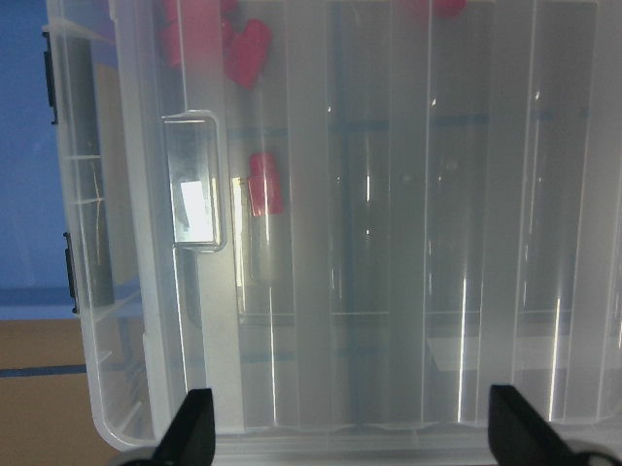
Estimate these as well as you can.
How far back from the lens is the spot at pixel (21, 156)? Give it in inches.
17.2in.
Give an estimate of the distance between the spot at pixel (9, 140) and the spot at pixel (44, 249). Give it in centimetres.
11.0cm.
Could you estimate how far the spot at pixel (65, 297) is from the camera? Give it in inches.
17.8in.
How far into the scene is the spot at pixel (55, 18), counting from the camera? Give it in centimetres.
26.2cm.
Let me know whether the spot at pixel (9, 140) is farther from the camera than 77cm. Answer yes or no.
No.
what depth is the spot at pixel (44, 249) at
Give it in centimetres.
45.4cm.
